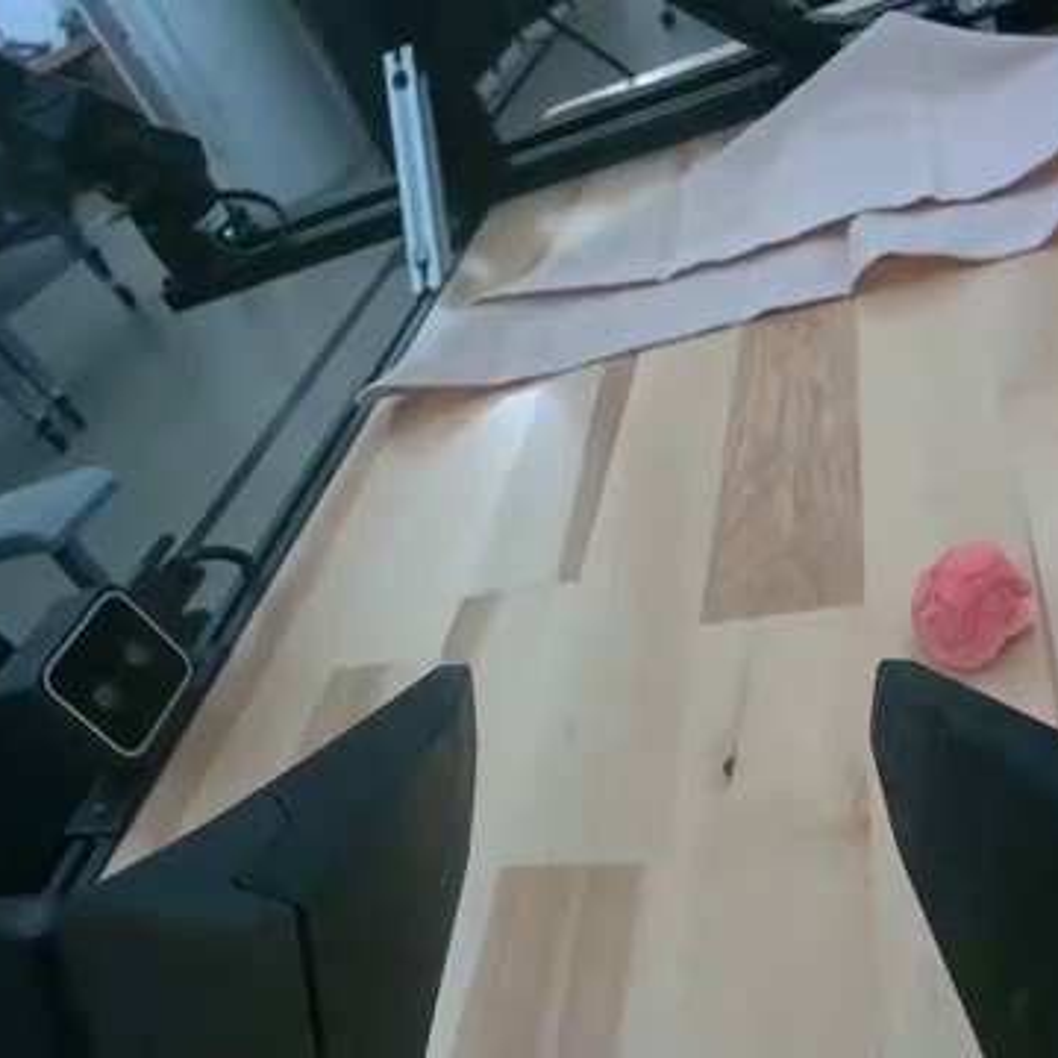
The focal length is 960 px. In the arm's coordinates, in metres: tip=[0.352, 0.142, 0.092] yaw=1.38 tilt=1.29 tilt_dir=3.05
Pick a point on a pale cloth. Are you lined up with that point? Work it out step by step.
Pale cloth: at (936, 133)
Going straight down, the gripper lands: below the image
Error right in the image ≈ 0.128 m
Error up in the image ≈ 0.379 m
Image right, in the arm's axes = (cos(yaw), sin(yaw)) = (cos(1.38), sin(1.38)) = (0.190, 0.982)
Image up, in the arm's axes = (-sin(yaw), cos(yaw)) = (-0.982, 0.190)
Move = error right × image right + error up × image up = 0.128 × (0.190, 0.982) + 0.379 × (-0.982, 0.190) = (-0.348, 0.198) m
Goal = tip + move = (0.352, 0.142) + (-0.348, 0.198) = (0.004, 0.340) m
Length of the move = √((-0.348)² + 0.198²) = 0.400 m
Lined up (within 0.02 m)? 0.400 ≥ 0.02, so no
